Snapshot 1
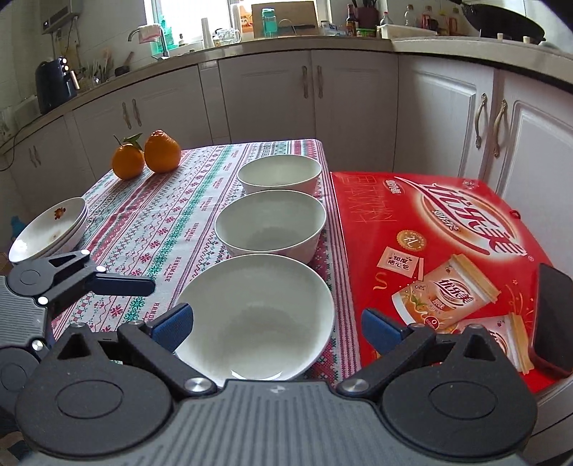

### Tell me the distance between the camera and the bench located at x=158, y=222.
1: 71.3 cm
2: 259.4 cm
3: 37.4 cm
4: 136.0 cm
3

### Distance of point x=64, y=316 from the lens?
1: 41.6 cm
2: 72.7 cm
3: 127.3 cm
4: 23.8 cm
4

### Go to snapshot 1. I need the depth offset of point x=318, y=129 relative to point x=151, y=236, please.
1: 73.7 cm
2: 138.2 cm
1

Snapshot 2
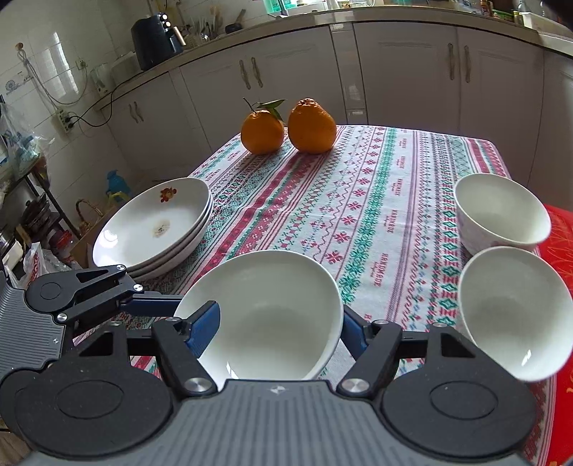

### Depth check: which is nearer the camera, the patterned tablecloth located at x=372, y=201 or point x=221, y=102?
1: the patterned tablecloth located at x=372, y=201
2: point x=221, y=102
1

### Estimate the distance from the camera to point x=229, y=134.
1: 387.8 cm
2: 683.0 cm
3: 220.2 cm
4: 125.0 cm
4

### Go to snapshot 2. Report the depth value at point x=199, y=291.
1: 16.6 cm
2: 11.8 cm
1

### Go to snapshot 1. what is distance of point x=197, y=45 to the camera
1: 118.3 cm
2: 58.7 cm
1

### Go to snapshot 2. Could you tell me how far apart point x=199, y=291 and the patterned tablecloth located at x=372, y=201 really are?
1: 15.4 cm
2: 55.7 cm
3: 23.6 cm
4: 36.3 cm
3

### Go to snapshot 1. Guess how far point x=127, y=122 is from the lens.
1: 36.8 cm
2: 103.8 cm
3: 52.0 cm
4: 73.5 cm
2

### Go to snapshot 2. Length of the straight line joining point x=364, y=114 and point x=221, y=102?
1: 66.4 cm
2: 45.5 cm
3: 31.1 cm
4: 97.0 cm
1

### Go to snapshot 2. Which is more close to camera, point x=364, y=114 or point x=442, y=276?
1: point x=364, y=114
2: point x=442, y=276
2

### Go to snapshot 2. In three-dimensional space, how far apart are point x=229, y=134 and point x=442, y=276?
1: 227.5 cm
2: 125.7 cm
2

